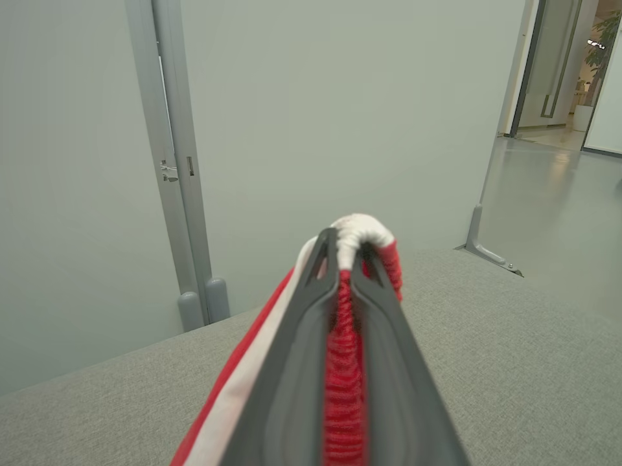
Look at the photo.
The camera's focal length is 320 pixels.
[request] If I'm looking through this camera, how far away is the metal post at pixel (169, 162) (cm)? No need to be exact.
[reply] 52
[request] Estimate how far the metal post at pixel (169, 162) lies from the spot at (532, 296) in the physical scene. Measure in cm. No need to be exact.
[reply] 58
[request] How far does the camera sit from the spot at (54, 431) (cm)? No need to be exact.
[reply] 25
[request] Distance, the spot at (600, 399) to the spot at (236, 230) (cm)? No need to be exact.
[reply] 58
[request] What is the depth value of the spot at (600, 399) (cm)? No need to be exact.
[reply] 27
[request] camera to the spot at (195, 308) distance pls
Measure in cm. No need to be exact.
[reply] 62
